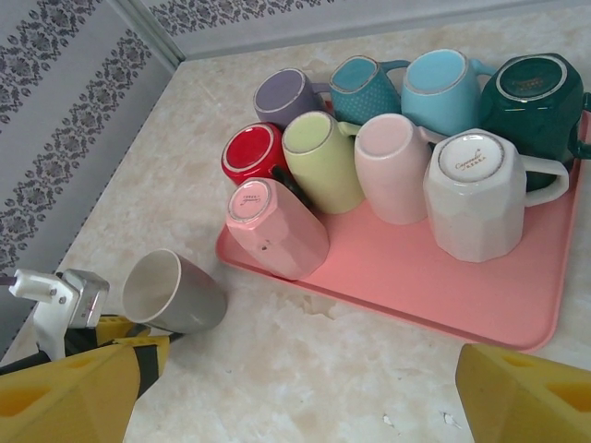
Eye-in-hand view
**Question:** Tell me how far into the scene the pink tray at pixel column 517, row 314 sits, measured from the camera.
**Answer:** Approximately 0.309 metres

**Question:** Tell me if the desk at pixel column 323, row 369 is beyond 0.66 metres from the camera. True or false?
**Answer:** False

**Question:** Q: distance between the desk at pixel column 323, row 369 and pixel column 544, row 264?
**Answer:** Approximately 0.226 metres

**Question:** Pixel column 133, row 189 or pixel column 439, row 199: which one is nearer the camera?
**Answer:** Pixel column 439, row 199

**Question:** Depth of pixel column 544, row 264 from the viewer?
**Answer:** Approximately 0.318 metres

**Question:** From where this photo was taken, how far away is pixel column 305, row 316?
**Answer:** Approximately 0.399 metres

